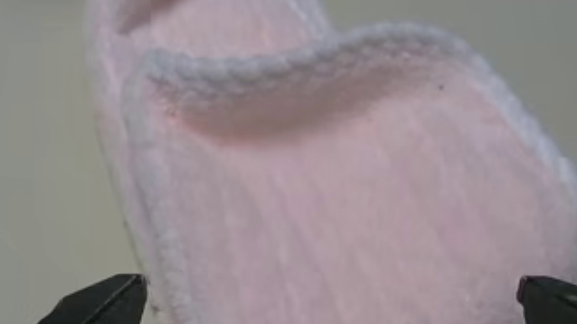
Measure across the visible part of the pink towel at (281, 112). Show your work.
Physical size ≈ 12.4 cm
Edge pixels: (111, 165), (474, 53)
Size in the image = √((474 - 111)² + (165 - 53)²) = 380 px
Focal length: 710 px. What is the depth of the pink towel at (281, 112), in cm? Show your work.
Distance = focal length · physical size / size in the image = 710 · 12.4 / 380 = 23.2 cm
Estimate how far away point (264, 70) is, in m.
0.214
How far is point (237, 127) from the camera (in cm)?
22.0
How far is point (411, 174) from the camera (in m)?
0.216
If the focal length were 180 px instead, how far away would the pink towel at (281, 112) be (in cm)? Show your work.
Distance = focal length · physical size / size in the image = 180 · 12.4 / 380 = 5.9 cm
